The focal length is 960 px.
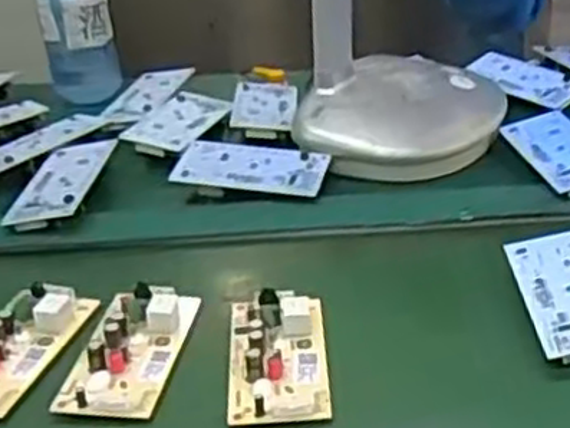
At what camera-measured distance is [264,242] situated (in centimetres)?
67.8

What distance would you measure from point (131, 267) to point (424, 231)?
205 millimetres

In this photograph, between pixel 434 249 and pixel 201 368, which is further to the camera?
pixel 434 249

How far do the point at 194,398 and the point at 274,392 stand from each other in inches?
1.79

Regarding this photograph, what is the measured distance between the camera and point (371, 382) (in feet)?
1.77

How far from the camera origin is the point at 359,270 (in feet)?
2.08

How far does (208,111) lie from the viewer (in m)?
0.85

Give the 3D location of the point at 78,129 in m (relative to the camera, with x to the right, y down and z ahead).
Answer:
(-0.173, -0.071, 0.830)

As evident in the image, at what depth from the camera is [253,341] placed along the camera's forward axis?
55.9 cm

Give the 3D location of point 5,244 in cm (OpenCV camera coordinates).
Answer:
(-19.8, 2.2, 70.9)

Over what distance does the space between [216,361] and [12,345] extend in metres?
0.12

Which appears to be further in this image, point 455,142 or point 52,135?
point 52,135

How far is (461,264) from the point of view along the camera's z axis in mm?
627

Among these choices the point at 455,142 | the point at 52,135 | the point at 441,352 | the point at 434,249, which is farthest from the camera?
the point at 52,135

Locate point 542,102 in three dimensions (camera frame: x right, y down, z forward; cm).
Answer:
(22.4, -9.7, 81.6)

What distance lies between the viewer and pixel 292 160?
743 millimetres

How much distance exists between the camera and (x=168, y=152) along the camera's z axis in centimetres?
79.1

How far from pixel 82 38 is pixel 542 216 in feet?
1.52

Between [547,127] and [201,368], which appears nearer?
[201,368]

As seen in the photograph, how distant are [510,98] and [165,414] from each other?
442 mm

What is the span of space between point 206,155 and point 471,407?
1.058ft

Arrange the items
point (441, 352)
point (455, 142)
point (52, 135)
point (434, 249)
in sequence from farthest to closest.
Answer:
point (52, 135) → point (455, 142) → point (434, 249) → point (441, 352)

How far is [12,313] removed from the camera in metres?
0.60
